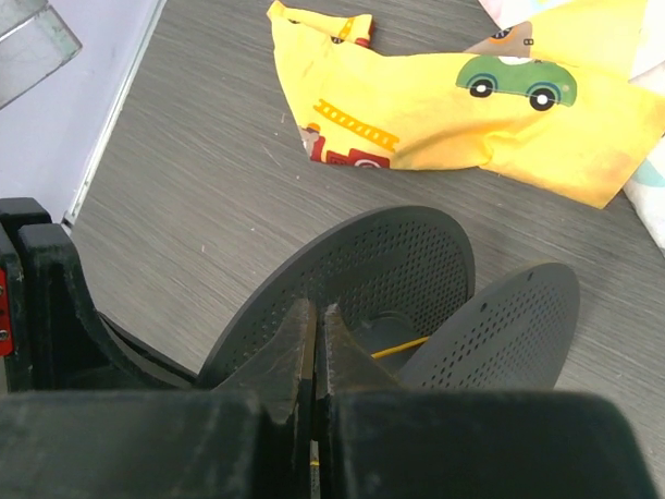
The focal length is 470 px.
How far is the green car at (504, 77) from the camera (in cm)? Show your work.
Real span ≈ 8.6 cm
Edge pixels: (462, 68), (576, 93)
Apparent span = √((576 − 462)² + (93 − 68)²) = 117 px
Distance from the camera = focal length × real span ÷ apparent span = 470 × 8.6 ÷ 117 = 34.5 cm
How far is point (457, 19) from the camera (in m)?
0.411
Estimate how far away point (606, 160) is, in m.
0.324
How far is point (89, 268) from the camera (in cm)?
61.1
